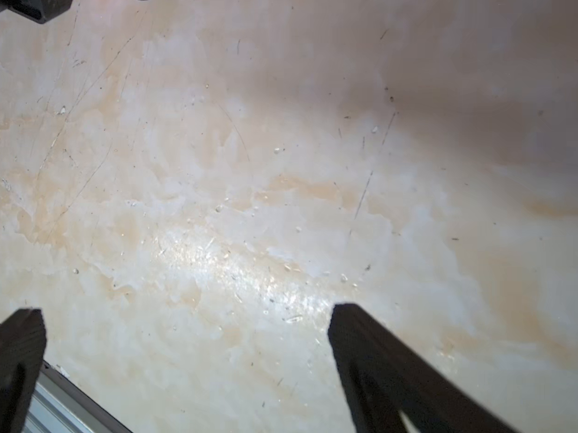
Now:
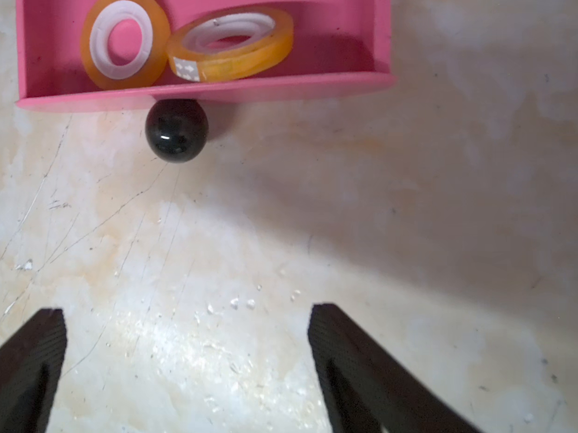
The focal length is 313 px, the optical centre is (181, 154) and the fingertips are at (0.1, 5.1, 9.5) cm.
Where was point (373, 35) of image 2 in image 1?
out of view
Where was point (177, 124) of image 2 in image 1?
out of view
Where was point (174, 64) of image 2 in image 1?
out of view
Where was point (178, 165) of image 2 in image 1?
[149, 6]
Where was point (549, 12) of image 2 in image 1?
out of view
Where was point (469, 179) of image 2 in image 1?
out of view
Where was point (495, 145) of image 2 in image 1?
out of view
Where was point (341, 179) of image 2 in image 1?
out of view
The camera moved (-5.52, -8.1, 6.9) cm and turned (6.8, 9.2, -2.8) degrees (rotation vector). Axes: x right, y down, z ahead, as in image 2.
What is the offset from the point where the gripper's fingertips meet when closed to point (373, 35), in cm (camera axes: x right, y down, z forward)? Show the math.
Same point in image 1: out of view, so can't triangulate
Estimated depth ≈ 11.8 cm
Right of the camera ≈ 7.3 cm
Down from the camera ≈ -4.2 cm
From the fingertips = (right, down, depth) - fingertips = (7.3, -4.2, 11.8) - (0.1, 5.1, 9.5) = (7.2, -9.3, 2.3) cm
Would closing now pinch that exact spot? no
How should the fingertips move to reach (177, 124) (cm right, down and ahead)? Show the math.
Same point in image 1: out of view, so can't triangulate
Estimated depth ≈ 14.0 cm
Right of the camera = (x - centre x) × depth / focal length = (177 - 181) × 14.0 / 313 = -0.2 cm
Down from the camera = (y - centre y) × depth / focal length = (124 - 154) × 14.0 / 313 = -1.3 cm
From the fingertips = (right, down, depth) - fingertips = (-0.2, -1.3, 14.0) - (0.1, 5.1, 9.5) = (-0.3, -6.4, 4.5) cm
Would closing now pinch that exact spot? no
